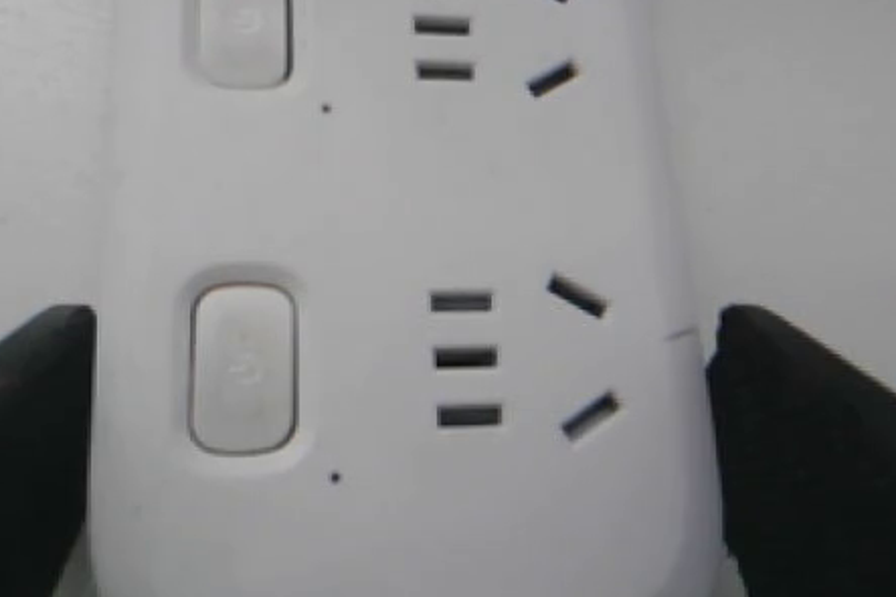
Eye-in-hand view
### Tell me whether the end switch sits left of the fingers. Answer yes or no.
yes

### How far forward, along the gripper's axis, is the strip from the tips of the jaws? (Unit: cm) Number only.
0.7

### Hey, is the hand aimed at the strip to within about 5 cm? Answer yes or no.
yes

